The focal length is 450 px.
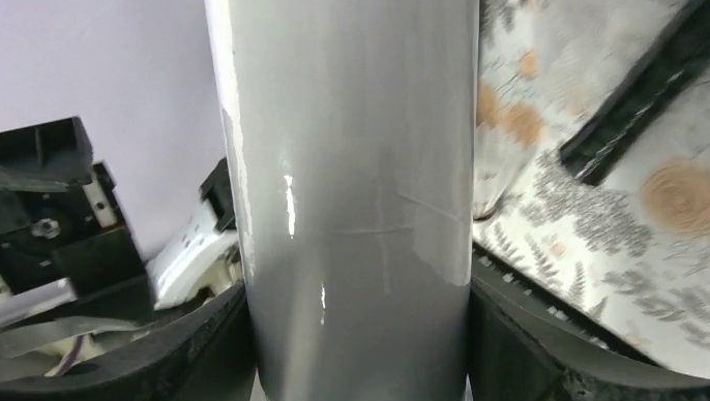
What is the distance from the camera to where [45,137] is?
277mm

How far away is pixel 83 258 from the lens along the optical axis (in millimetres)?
312

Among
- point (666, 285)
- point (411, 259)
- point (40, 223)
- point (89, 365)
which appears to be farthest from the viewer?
point (40, 223)

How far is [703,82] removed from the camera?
204mm

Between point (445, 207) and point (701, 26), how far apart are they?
0.163m

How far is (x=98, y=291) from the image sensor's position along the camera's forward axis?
0.313 metres

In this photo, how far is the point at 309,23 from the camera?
0.084 metres

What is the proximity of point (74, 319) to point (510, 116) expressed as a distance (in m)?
0.314

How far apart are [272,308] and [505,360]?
5.6cm

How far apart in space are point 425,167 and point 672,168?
20.1 centimetres

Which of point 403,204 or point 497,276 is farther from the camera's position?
point 497,276

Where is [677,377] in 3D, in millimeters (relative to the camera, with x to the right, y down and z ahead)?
(46, 25, 61)

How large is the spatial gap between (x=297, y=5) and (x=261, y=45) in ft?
0.035

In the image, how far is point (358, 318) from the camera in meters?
0.098

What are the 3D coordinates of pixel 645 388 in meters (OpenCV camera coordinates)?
(0.047, 0.031, 0.070)

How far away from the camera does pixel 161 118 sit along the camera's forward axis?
2.529 ft

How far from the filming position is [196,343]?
4.01 inches

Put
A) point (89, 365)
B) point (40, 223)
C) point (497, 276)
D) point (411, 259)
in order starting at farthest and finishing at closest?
point (497, 276) > point (40, 223) > point (411, 259) > point (89, 365)

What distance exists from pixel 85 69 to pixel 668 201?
748 mm

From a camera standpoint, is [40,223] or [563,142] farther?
[40,223]

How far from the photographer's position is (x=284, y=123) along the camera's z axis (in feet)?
0.295

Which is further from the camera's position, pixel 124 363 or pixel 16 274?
pixel 16 274

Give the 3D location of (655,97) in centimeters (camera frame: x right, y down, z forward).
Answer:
(13.8, -4.7, 20.3)
